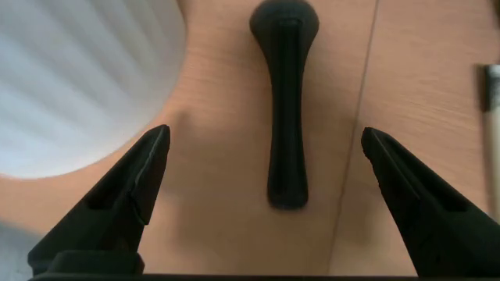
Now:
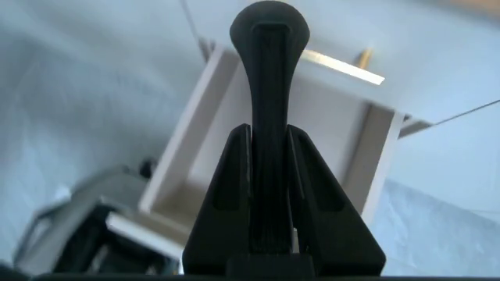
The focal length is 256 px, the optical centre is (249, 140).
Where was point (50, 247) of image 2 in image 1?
out of view
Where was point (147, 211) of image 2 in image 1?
out of view
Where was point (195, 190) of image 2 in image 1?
out of view
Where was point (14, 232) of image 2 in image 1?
out of view
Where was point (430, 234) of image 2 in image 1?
out of view
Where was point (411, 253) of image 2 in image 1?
out of view
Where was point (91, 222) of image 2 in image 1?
out of view
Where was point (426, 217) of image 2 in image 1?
out of view
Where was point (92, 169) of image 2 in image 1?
out of view
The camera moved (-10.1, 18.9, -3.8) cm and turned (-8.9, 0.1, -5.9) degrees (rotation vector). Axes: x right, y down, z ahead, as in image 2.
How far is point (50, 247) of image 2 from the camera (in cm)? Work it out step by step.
Match in image 1: out of view, so can't triangulate
Depth by eye ≈ 64.3 cm
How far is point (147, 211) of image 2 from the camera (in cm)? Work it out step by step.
Match in image 1: out of view, so can't triangulate
Depth by eye ≈ 41.7 cm
